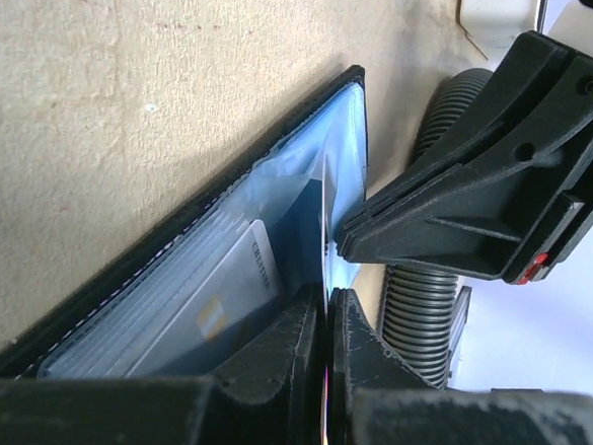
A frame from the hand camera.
The surface at (53, 24) and the grey card @ (221, 307): which is further from the camera? Format: JSON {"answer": "grey card @ (221, 307)"}
The surface at (105, 248) and the surface at (321, 190): which is further from the camera? Format: JSON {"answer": "surface at (321, 190)"}
The surface at (275, 394) and the surface at (207, 218): which is further from the camera? Format: JSON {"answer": "surface at (207, 218)"}
